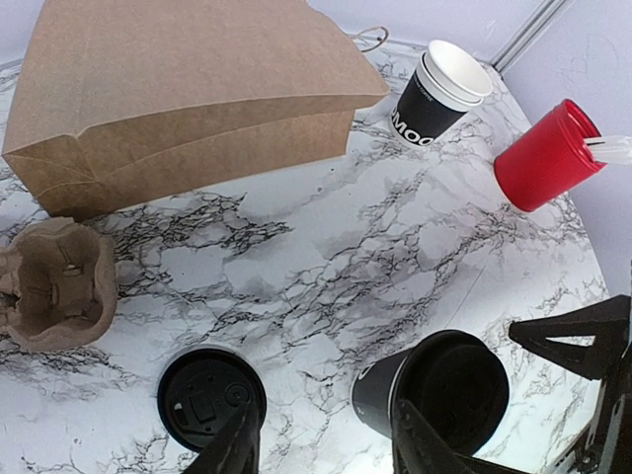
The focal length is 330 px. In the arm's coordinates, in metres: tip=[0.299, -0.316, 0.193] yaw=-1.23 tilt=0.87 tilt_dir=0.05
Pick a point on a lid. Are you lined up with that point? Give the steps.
Lid: at (204, 385)
Going straight down, the gripper lands at: (257, 390)
Gap right in the image ≈ -0.042 m
Gap up in the image ≈ 0.002 m
Image right, in the arm's axes = (cos(yaw), sin(yaw)) = (cos(-1.23), sin(-1.23)) = (0.334, -0.942)
Image up, in the arm's axes = (-sin(yaw), cos(yaw)) = (0.942, 0.334)
Move = gap right * image right + gap up * image up = -0.042 * (0.334, -0.942) + 0.002 * (0.942, 0.334) = (-0.012, 0.040) m
Goal = tip + move = (0.299, -0.316) + (-0.012, 0.040) = (0.287, -0.276) m
Length of the move = sqrt((-0.012)^2 + 0.040^2) = 0.042 m
Lined up (within 0.02 m)? 0.042 >= 0.02, so no
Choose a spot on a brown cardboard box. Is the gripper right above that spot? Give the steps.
Brown cardboard box: at (148, 99)
Going straight down, the gripper lands at: (257, 390)
Gap right in the image ≈ -0.100 m
Gap up in the image ≈ 0.181 m
Image right, in the arm's axes = (cos(yaw), sin(yaw)) = (cos(-1.23), sin(-1.23)) = (0.334, -0.942)
Image up, in the arm's axes = (-sin(yaw), cos(yaw)) = (0.942, 0.334)
Move = gap right * image right + gap up * image up = -0.100 * (0.334, -0.942) + 0.181 * (0.942, 0.334) = (0.137, 0.155) m
Goal = tip + move = (0.299, -0.316) + (0.137, 0.155) = (0.436, -0.161) m
Length of the move = sqrt(0.137^2 + 0.155^2) = 0.207 m
Lined up (within 0.02 m)? 0.207 >= 0.02, so no
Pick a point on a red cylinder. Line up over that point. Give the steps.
Red cylinder: at (549, 160)
Going straight down, the gripper lands at: (257, 390)
Gap right in the image ≈ 0.347 m
Gap up in the image ≈ 0.248 m
Image right, in the arm's axes = (cos(yaw), sin(yaw)) = (cos(-1.23), sin(-1.23)) = (0.334, -0.942)
Image up, in the arm's axes = (-sin(yaw), cos(yaw)) = (0.942, 0.334)
Move = gap right * image right + gap up * image up = 0.347 * (0.334, -0.942) + 0.248 * (0.942, 0.334) = (0.350, -0.244) m
Goal = tip + move = (0.299, -0.316) + (0.350, -0.244) = (0.649, -0.560) m
Length of the move = sqrt(0.350^2 + (-0.244)^2) = 0.427 m
Lined up already (within 0.02 m)? 0.427 >= 0.02, so no
